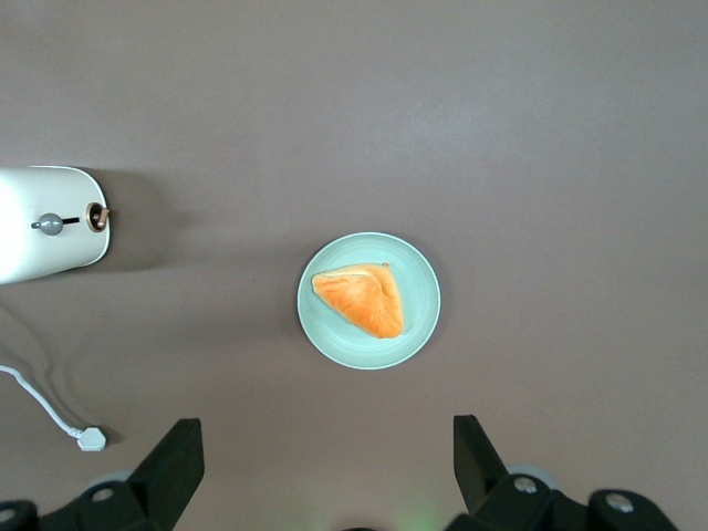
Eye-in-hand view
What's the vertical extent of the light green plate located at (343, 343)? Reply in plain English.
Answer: It stands 2.2 cm high.
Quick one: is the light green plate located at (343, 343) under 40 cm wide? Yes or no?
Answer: Yes
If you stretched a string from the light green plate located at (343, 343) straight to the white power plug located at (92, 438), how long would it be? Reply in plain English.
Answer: Straight line: 41.2 cm.
